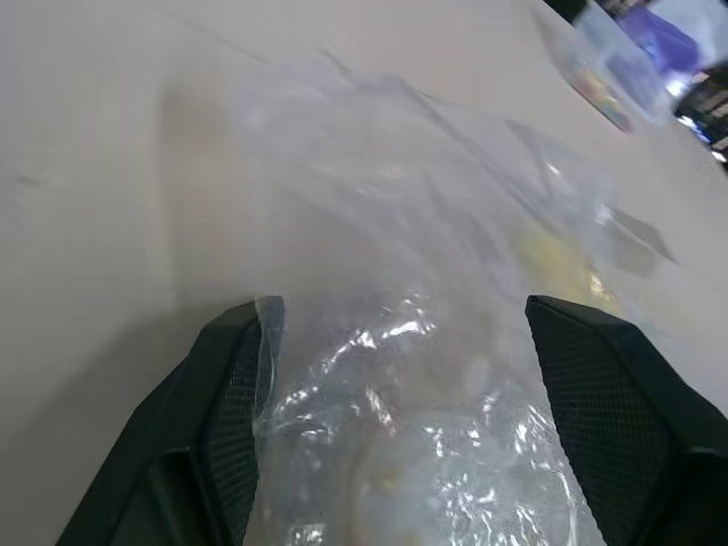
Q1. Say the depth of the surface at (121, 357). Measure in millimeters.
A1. 84 mm

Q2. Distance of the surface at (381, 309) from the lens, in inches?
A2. 4.7 in

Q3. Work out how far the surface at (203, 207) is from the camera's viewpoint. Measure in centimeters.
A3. 11.2 cm

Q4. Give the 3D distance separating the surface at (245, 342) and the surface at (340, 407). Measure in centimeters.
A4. 3.3 cm

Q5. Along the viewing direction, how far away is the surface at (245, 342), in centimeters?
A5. 7.8 cm

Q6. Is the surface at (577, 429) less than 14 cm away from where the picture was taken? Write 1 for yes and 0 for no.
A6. 1

